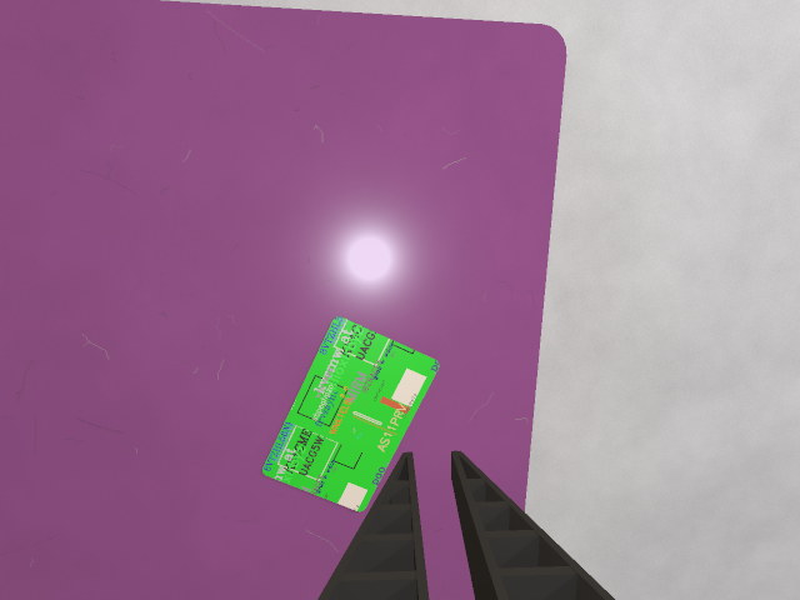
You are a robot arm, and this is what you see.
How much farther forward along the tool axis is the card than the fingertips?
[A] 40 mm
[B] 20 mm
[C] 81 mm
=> [C] 81 mm
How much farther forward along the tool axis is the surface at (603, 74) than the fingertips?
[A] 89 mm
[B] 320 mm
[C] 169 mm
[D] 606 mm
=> [A] 89 mm
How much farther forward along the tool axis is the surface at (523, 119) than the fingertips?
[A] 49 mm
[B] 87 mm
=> [B] 87 mm
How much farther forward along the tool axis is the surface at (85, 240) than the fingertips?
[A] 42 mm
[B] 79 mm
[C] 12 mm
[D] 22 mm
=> [B] 79 mm
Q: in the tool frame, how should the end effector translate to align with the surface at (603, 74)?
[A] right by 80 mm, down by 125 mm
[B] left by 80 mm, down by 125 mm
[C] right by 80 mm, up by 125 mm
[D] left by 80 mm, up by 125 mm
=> [C] right by 80 mm, up by 125 mm
